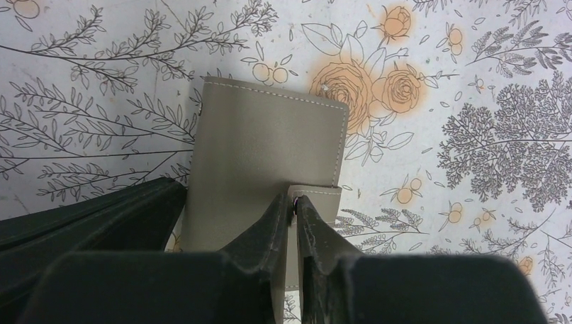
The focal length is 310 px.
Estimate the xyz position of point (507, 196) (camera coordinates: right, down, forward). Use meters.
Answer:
(0.168, 0.026, 0.225)

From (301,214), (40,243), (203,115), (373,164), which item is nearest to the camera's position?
(40,243)

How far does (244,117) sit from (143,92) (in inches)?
1.97

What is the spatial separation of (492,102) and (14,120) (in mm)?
273

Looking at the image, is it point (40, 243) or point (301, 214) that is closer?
point (40, 243)

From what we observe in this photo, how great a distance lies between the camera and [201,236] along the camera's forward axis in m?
0.151

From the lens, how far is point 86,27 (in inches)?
5.40

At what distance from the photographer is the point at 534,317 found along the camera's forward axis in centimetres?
2.8

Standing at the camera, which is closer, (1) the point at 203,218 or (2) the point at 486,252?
(1) the point at 203,218

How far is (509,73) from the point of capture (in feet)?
0.685

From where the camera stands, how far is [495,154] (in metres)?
0.215

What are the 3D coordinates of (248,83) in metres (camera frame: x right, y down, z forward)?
(-0.017, -0.036, 0.142)

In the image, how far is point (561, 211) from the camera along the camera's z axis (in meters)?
0.245

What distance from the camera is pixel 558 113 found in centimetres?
22.8

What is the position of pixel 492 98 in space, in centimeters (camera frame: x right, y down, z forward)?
(14.3, -4.4, 20.7)

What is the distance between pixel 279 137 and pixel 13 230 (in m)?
0.102

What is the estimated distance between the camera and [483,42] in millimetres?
199

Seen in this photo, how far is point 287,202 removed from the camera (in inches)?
5.73

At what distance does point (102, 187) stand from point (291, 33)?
0.401ft

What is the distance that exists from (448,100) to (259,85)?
13.1 cm

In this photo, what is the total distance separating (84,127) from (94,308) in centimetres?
13.7

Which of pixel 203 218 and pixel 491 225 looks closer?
pixel 203 218

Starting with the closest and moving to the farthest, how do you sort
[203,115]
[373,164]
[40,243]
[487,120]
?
1. [40,243]
2. [203,115]
3. [373,164]
4. [487,120]
